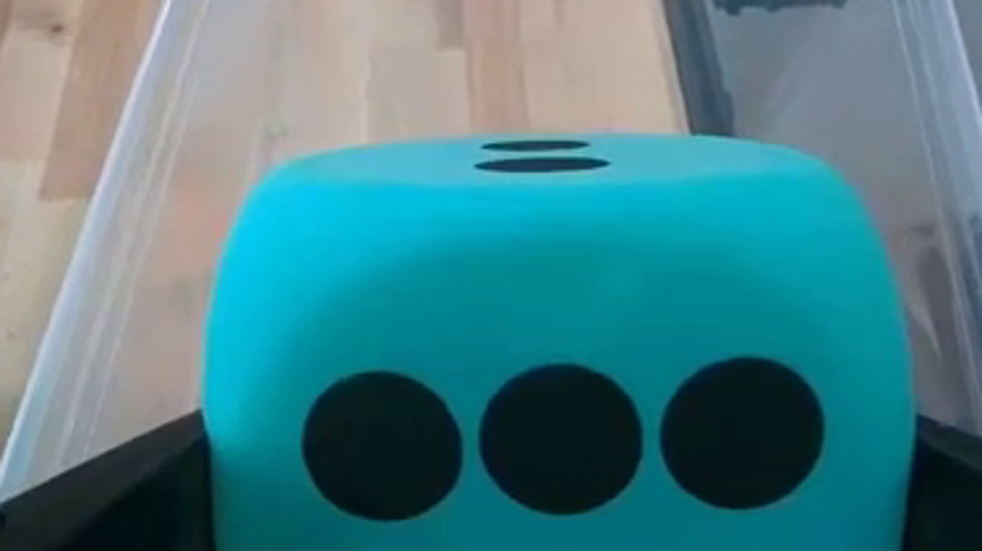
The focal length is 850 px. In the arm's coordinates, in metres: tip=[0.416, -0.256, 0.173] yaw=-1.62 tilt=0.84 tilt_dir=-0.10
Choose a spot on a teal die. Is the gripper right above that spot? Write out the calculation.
Teal die: at (562, 460)
Going straight down, the gripper lands at: (553, 433)
Offset right in the picture ≈ -0.003 m
Offset up in the picture ≈ -0.010 m
Picture right, in the arm's axes = (cos(yaw), sin(yaw)) = (cos(-1.62), sin(-1.62)) = (-0.049, -0.999)
Picture up, in the arm's axes = (-sin(yaw), cos(yaw)) = (0.999, -0.049)
Move = offset right × picture right + offset up × picture up = -0.003 × (-0.049, -0.999) + (-0.010) × (0.999, -0.049) = (-0.010, 0.003) m
New position = tip + move = (0.416, -0.256) + (-0.010, 0.003) = (0.406, -0.253) m
Distance to move = √((-0.010)² + 0.003²) = 0.010 m
Lined up (within 0.02 m)? 0.010 < 0.02, so yes
